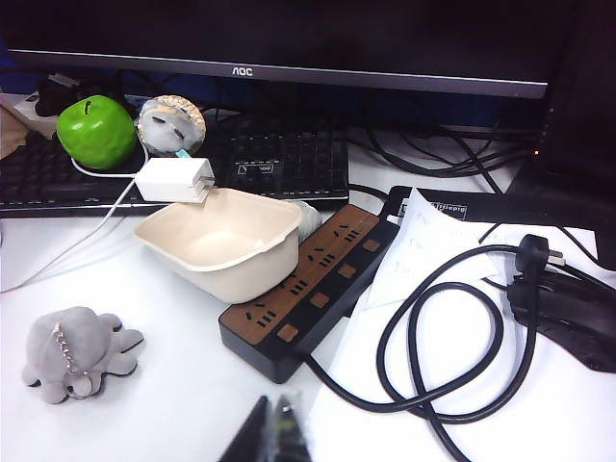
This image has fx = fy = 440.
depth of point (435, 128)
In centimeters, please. 62.2 centimeters.
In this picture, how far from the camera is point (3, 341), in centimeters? 40.2 centimeters.
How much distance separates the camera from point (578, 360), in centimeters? 36.8 centimeters.
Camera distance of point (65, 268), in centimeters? 46.7 centimeters.
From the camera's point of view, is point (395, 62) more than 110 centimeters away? No.
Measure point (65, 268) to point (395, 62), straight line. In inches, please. 16.0 inches.
